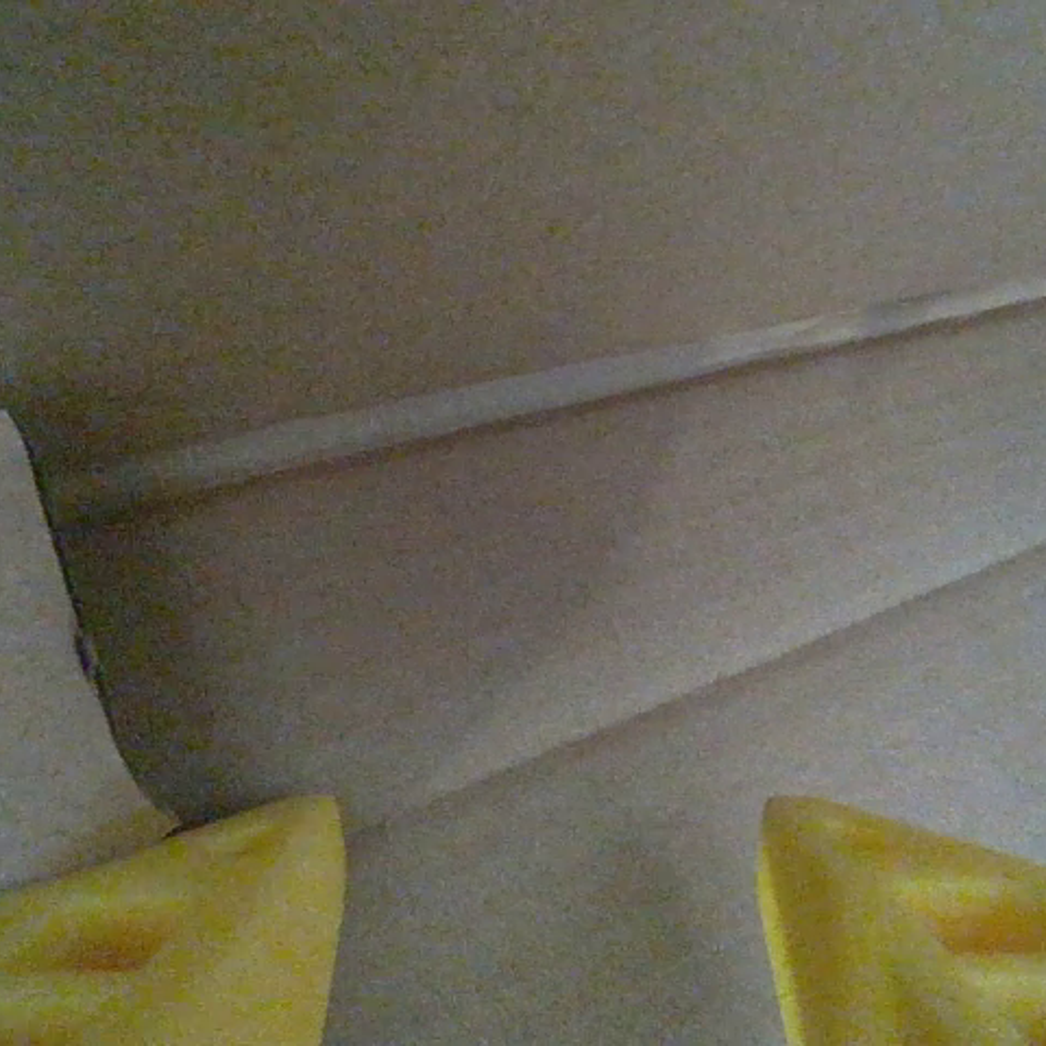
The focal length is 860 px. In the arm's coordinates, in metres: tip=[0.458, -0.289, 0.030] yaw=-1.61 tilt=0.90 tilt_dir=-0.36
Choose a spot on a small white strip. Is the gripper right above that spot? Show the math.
Small white strip: pixel (103, 491)
Spot straight below the gripper: (515, 843)
Offset right in the picture ≈ -0.052 m
Offset up in the picture ≈ 0.039 m
Picture right, in the arm's axes = (cos(yaw), sin(yaw)) = (cos(-1.61), sin(-1.61)) = (-0.039, -0.999)
Picture up, in the arm's axes = (-sin(yaw), cos(yaw)) = (0.999, -0.039)
Move = offset right × picture right + offset up × picture up = -0.052 × (-0.039, -0.999) + 0.039 × (0.999, -0.039) = (0.041, 0.050) m
Target = tip + move = (0.458, -0.289) + (0.041, 0.050) = (0.499, -0.239) m
Distance to move = √(0.041² + 0.050²) = 0.065 m
Lined up (within 0.02 m)? 0.065 ≥ 0.02, so no
